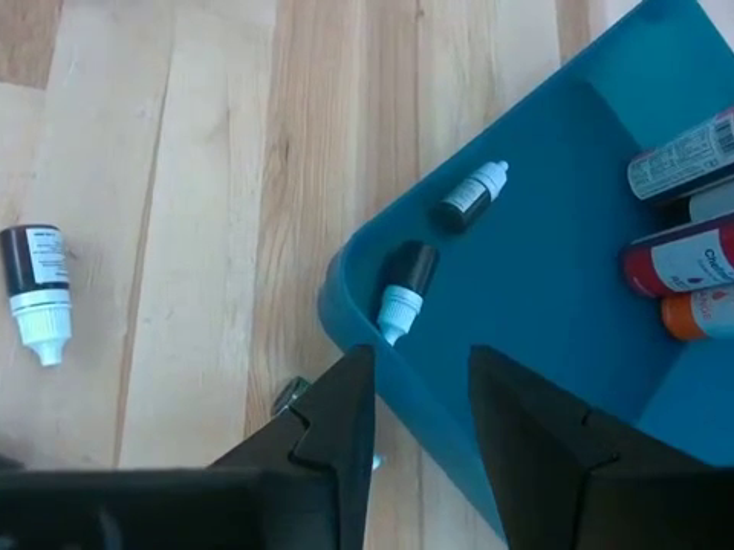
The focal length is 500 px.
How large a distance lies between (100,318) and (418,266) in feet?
0.420

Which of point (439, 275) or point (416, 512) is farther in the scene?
point (439, 275)

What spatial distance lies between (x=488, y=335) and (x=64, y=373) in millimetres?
181

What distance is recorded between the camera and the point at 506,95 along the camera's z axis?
28.4 cm

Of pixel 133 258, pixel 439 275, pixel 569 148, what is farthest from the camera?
pixel 569 148

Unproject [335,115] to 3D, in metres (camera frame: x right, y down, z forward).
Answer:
(-0.015, -0.078, 0.242)

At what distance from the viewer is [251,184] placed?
0.220 m

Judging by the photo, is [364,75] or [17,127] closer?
[17,127]

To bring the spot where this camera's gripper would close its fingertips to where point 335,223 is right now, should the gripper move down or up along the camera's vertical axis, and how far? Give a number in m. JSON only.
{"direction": "up", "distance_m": 0.043}

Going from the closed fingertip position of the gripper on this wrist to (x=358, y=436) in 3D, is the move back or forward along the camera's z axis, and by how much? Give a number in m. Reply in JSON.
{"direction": "back", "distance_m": 0.031}

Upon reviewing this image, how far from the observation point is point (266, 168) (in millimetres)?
224

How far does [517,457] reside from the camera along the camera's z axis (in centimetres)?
7.8

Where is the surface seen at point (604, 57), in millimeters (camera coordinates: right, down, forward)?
(139, -127, 287)

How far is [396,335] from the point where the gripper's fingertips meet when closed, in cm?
10.5

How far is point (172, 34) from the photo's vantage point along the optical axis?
0.728 ft

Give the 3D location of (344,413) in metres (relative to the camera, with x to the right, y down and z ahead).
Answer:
(-0.003, 0.021, 0.074)

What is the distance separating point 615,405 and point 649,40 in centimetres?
20.1

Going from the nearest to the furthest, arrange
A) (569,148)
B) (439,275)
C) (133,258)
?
(133,258) → (439,275) → (569,148)

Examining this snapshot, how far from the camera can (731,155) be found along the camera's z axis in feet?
0.799

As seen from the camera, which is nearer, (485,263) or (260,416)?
(260,416)

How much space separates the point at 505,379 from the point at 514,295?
0.177m

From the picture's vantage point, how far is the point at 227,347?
20.2cm

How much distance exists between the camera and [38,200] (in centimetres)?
18.9

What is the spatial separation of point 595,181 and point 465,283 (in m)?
0.114

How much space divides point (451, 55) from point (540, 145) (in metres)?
0.071

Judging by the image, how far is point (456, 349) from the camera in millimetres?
237

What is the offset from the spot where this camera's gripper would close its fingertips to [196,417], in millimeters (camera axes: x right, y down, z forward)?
(-78, 36, 83)
